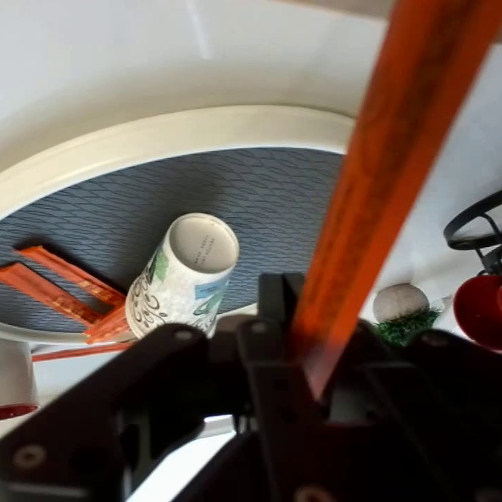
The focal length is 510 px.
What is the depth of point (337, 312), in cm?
11.1
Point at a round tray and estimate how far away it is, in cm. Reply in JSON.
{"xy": [238, 162], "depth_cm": 36.2}
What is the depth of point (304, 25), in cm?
28.9
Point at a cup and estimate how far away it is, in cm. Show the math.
Location: (176, 291)
Endpoints: (146, 267), (223, 293)
Size in the image = √((223 - 146)² + (293 - 267)²) = 81 px
Actual size ≈ 6.9 cm
Distance from the camera = focal length × actual size / size in the image = 510 × 6.9 / 81 = 43.4 cm
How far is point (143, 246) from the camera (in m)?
0.461
